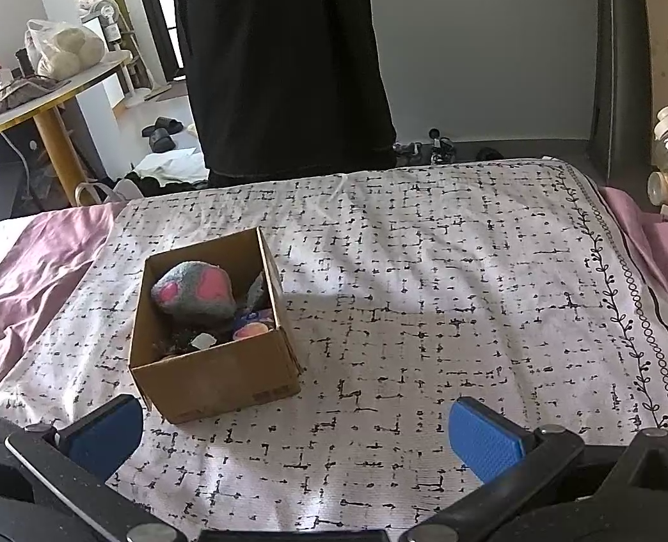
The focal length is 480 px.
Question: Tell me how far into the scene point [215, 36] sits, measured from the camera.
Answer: Looks like 914 mm.

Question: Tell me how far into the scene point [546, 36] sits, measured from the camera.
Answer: Looks like 1418 mm.

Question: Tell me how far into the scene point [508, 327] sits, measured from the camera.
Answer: Looks like 523 mm.

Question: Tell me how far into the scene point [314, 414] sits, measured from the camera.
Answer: Looks like 456 mm.

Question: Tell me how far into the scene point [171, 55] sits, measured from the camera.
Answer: Looks like 3139 mm.

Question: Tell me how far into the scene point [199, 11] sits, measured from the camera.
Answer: Looks like 887 mm.

